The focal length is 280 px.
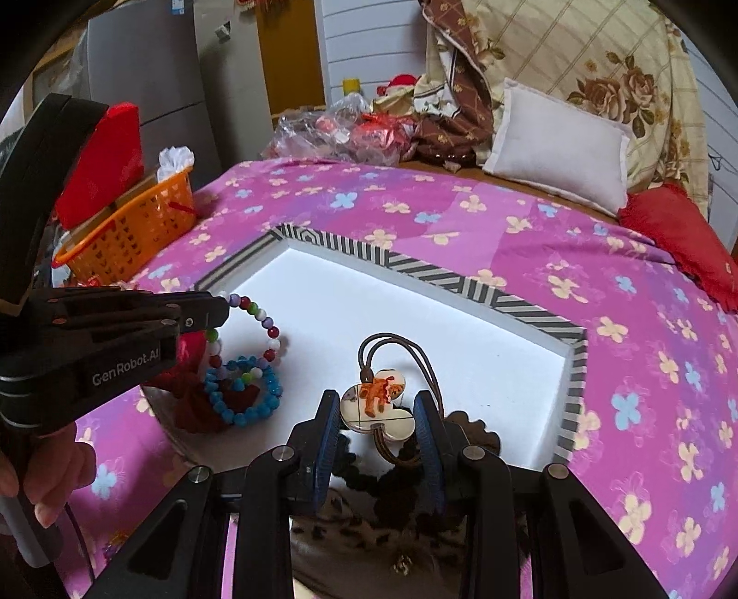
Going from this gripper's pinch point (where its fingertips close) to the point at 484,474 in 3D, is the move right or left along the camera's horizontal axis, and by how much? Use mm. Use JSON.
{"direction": "right", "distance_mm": 28}

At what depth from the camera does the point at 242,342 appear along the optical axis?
23.5 centimetres

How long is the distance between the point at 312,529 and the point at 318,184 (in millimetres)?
552

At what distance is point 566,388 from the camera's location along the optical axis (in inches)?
6.41

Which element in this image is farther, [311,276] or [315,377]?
[311,276]

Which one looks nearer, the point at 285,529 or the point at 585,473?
the point at 285,529

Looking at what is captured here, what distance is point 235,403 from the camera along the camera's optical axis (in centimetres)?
18.2

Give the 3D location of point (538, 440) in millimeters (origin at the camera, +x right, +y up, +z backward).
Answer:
(111, -76, -156)

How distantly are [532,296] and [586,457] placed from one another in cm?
16.6

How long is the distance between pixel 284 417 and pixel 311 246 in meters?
0.192

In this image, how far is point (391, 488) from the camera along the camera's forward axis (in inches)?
5.26

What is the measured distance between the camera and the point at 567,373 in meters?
0.174

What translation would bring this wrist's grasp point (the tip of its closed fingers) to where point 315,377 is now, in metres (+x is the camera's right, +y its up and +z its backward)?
(-0.043, 0.000, -0.077)

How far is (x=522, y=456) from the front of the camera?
0.151 meters

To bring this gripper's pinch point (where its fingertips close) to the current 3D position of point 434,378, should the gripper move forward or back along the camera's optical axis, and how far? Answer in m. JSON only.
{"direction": "forward", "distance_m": 0.060}

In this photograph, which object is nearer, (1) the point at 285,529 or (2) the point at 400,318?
(1) the point at 285,529

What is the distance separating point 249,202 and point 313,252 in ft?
0.945

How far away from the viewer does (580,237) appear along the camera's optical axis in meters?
0.284

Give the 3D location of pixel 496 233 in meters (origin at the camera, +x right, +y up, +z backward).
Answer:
(0.151, 0.113, -0.305)

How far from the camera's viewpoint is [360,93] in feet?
2.647

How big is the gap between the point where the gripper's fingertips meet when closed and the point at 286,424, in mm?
84

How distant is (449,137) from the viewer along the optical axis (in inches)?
23.27

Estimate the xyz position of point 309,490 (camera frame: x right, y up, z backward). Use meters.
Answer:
(-0.016, -0.042, -0.064)

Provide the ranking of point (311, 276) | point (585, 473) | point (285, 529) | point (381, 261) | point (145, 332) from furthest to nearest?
point (311, 276), point (381, 261), point (585, 473), point (145, 332), point (285, 529)

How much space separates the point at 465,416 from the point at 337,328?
0.415 ft

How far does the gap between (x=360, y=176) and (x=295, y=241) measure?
0.298 m

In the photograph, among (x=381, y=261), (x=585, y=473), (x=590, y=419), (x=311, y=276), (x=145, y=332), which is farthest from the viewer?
(x=311, y=276)
